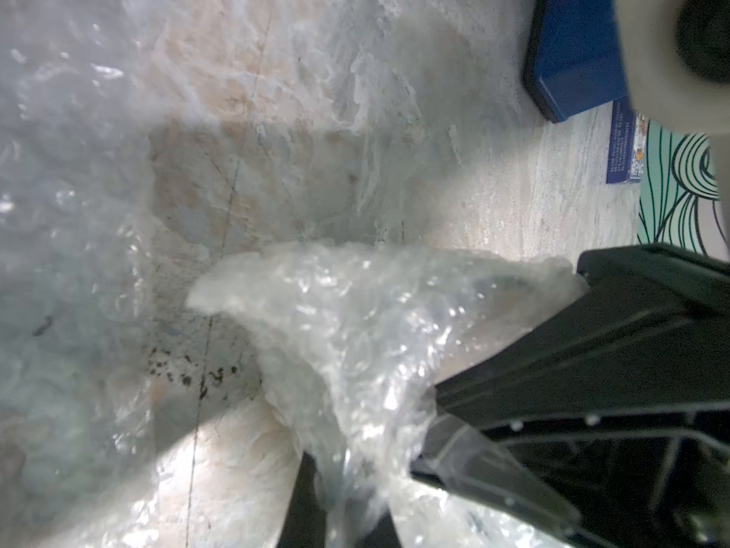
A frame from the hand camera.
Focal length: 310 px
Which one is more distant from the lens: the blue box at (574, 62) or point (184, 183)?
The blue box at (574, 62)
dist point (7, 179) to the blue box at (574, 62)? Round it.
28 centimeters
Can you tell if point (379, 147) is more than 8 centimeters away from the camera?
Yes
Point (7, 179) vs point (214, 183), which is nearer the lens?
Point (7, 179)
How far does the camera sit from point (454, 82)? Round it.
18 centimeters
